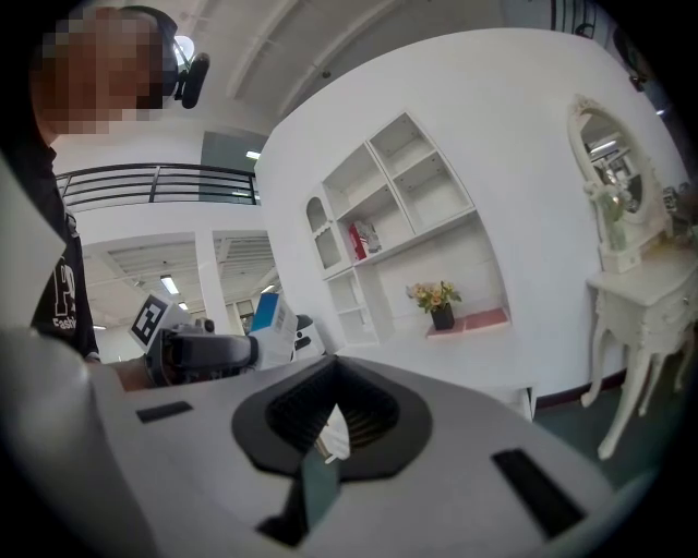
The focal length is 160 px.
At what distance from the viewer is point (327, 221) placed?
1.054 metres

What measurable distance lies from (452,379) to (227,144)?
19.903ft

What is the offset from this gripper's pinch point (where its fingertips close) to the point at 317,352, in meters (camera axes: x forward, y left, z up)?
(1.267, 0.214, -0.605)

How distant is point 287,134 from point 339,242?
1.838 metres

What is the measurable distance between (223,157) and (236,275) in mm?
3317

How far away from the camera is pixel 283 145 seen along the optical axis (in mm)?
1722

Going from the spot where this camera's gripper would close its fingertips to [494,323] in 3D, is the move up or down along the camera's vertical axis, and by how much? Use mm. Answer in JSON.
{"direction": "down", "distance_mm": 146}

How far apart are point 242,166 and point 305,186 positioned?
3.996 m

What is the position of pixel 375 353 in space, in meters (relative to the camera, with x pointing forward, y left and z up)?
(0.844, -0.178, -0.413)

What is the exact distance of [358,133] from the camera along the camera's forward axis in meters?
1.037

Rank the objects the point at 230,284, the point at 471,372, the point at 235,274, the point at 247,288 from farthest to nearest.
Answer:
the point at 247,288 > the point at 230,284 > the point at 235,274 > the point at 471,372

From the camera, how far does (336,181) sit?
3.546 feet

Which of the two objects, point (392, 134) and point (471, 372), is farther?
point (392, 134)

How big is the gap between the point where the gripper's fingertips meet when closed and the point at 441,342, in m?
0.767

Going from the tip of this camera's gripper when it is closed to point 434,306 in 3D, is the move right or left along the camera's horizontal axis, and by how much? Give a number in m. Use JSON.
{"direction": "right", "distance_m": 0.448}

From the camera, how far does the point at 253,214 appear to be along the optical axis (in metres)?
2.145

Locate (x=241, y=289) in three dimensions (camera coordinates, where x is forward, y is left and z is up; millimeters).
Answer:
(5344, 3611, -404)

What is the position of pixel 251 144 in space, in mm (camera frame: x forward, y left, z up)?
(3690, 2692, 3937)

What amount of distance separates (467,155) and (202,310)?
7696 mm

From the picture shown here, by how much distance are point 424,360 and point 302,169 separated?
6.221 ft

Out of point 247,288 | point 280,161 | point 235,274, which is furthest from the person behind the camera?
point 247,288

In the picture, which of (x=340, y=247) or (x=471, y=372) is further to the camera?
(x=340, y=247)

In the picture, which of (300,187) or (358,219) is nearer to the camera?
(358,219)

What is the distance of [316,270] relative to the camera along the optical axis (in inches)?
61.98

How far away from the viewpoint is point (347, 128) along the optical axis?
108.5 cm

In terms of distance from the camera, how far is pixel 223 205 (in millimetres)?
1828

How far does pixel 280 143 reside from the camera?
69.04 inches
